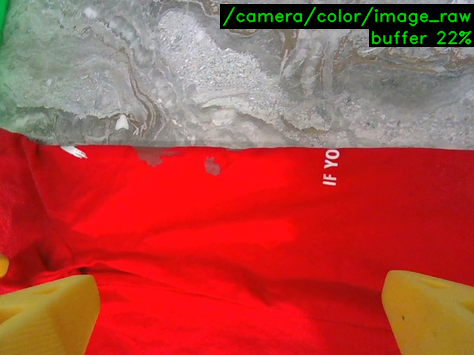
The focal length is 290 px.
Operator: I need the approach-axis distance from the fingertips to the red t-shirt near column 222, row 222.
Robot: around 0.131 m
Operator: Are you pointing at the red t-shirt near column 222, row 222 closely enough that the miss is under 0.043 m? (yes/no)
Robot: no
